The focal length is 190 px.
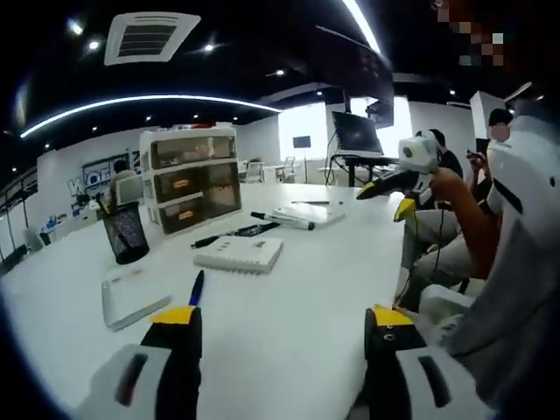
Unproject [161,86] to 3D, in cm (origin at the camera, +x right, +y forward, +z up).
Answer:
(-237.6, 225.5, 260.5)

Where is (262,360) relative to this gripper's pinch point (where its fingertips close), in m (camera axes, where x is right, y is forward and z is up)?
(-0.020, 0.026, -0.094)

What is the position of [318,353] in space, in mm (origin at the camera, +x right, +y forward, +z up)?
(36, 152, -139)

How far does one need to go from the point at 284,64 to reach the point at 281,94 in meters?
1.459

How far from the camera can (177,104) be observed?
3.500 metres

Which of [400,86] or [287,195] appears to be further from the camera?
[400,86]

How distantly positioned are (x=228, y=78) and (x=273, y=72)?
965mm

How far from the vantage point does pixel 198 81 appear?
2.676m

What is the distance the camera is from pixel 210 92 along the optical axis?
3.280 m

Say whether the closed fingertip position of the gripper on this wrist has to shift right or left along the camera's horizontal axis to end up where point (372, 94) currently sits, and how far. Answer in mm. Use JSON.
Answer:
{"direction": "right", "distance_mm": 476}

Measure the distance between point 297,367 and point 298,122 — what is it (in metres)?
5.384

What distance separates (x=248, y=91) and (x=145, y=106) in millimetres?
2653

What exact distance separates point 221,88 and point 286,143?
244.8cm

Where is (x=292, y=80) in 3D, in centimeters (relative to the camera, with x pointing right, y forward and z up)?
(21.7, 354.6, 338.5)

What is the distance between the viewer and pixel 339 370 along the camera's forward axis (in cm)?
12.9

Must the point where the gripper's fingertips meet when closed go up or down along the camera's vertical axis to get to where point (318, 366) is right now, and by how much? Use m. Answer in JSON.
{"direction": "down", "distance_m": 0.093}

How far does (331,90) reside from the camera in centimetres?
385.9

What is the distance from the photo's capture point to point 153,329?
0.063m

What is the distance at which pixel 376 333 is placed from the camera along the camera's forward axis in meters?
0.070

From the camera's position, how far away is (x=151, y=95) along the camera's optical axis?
230.5 centimetres

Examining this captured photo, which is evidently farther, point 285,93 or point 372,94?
point 285,93

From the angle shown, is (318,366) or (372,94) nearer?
(318,366)

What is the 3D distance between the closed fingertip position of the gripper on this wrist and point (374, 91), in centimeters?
108.7

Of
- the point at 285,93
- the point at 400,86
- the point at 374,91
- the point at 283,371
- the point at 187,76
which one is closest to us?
the point at 283,371

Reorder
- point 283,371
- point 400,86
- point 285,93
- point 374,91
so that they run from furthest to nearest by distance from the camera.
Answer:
point 285,93, point 400,86, point 374,91, point 283,371

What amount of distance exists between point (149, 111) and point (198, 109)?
1.517m

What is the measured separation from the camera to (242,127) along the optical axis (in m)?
5.444
